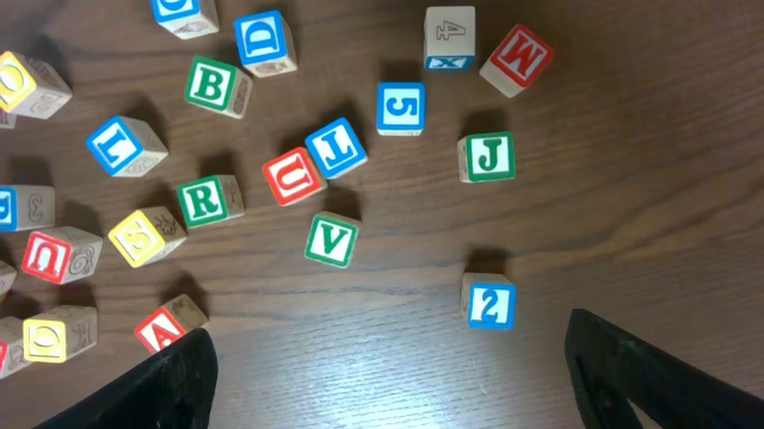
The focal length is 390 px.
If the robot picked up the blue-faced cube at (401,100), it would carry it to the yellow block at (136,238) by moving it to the left in the frame.
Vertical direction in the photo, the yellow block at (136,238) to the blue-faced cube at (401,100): up.
